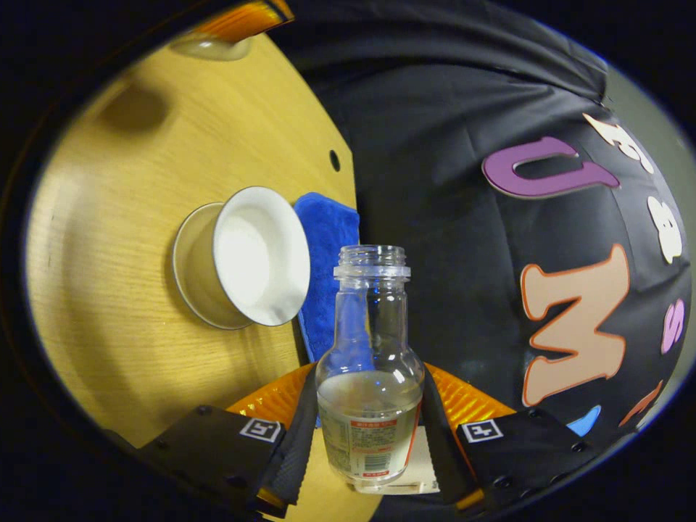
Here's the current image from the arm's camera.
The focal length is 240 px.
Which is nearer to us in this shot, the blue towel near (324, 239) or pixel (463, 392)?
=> pixel (463, 392)
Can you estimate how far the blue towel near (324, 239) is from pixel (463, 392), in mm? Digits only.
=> 284
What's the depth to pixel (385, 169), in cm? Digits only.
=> 52.0
